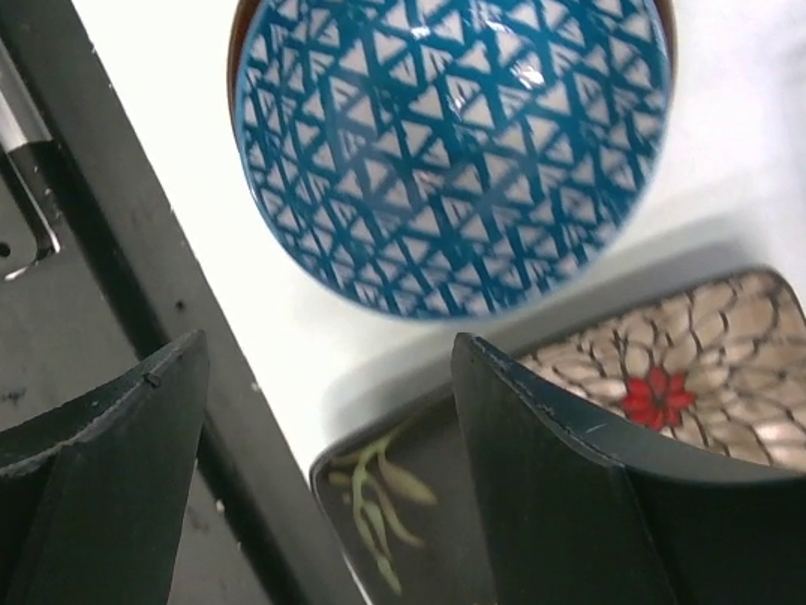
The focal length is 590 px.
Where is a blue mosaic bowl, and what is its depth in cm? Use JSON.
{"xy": [454, 74], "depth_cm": 19.6}
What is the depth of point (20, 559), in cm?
6.2
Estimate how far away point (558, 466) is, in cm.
7.8
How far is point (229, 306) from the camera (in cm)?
23.8
